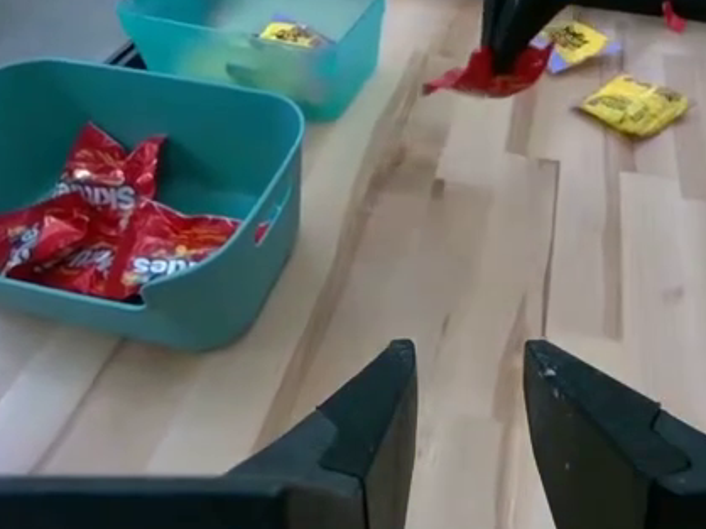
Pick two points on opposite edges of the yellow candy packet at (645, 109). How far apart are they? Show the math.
Real span ~ 6.9 cm
Endpoints: (592, 93), (674, 119)
Apparent span = sqrt((674 - 592)**2 + (119 - 93)**2) = 86 px
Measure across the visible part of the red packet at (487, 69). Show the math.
Real span ~ 2.5 cm
Endpoints: (487, 49), (489, 95)
Apparent span = sqrt((489 - 487)**2 + (95 - 49)**2) = 46 px
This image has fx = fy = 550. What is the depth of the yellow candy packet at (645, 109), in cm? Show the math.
Distance from the camera = focal length * real span / apparent span = 550 * 6.9 / 86 = 44.1 cm
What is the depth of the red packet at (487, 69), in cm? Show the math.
Distance from the camera = focal length * real span / apparent span = 550 * 2.5 / 46 = 29.9 cm
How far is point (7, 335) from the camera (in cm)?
29.4
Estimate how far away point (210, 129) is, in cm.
33.7
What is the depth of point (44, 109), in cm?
34.2
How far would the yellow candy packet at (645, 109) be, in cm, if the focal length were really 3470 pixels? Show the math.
Distance from the camera = focal length * real span / apparent span = 3470 * 6.9 / 86 = 278.4 cm
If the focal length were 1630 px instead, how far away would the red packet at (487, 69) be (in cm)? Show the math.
Distance from the camera = focal length * real span / apparent span = 1630 * 2.5 / 46 = 88.6 cm
